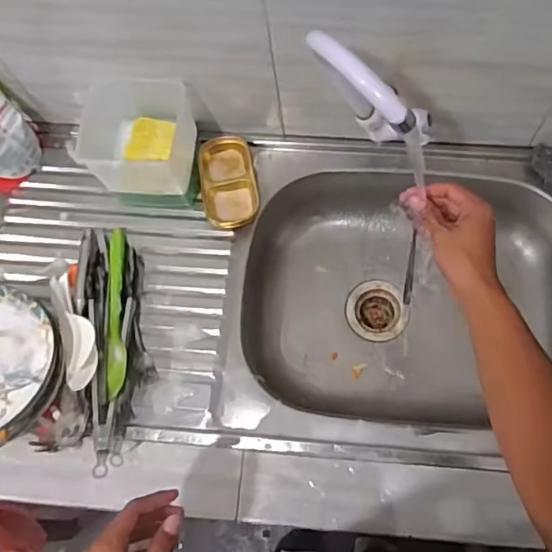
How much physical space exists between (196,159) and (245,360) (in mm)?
320

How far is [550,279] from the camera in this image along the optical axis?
0.85 metres

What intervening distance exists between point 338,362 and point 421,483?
25.4 centimetres

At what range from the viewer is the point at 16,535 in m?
1.03

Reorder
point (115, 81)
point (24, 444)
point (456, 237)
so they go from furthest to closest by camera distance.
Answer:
1. point (115, 81)
2. point (24, 444)
3. point (456, 237)

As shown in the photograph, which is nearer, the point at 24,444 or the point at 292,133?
the point at 24,444

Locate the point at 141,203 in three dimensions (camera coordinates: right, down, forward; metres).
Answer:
(-0.217, -0.119, 0.911)

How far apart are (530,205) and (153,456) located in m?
0.70

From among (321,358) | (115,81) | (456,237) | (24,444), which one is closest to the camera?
(456,237)

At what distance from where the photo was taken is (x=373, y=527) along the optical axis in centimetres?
69.8

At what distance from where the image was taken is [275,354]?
2.898ft

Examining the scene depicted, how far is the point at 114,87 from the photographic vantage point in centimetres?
82.3

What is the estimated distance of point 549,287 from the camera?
0.85 m

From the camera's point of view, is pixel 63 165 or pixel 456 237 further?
pixel 63 165

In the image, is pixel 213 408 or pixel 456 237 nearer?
pixel 456 237

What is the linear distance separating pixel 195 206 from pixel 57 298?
24.8 centimetres

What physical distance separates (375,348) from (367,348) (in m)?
0.01

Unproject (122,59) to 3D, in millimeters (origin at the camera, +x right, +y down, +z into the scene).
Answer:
(-219, -312, 804)

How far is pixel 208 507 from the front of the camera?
2.365ft

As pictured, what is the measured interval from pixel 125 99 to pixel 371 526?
2.296 ft

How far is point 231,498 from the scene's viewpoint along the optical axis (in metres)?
0.73

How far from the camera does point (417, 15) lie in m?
0.63

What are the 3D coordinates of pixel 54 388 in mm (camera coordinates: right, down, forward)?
(-298, 153, 768)
